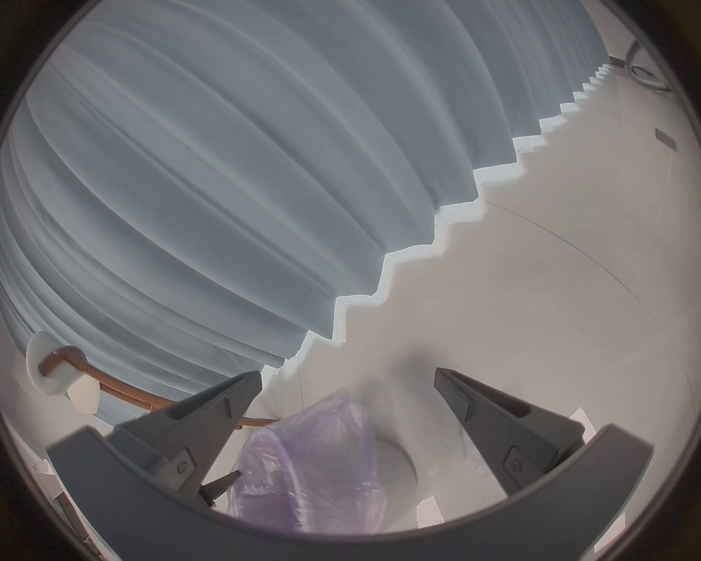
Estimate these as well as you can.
the spot at pixel x=302, y=189 depth (from camera) - 36 cm
farther of the spot at pixel x=464, y=298 and the spot at pixel x=478, y=179 - The spot at pixel x=478, y=179
the spot at pixel x=481, y=329 camera depth - 31 cm
the spot at pixel x=302, y=162 z-depth - 35 cm
depth at the spot at pixel x=292, y=371 - 61 cm
depth reading for the spot at pixel x=512, y=201 - 37 cm
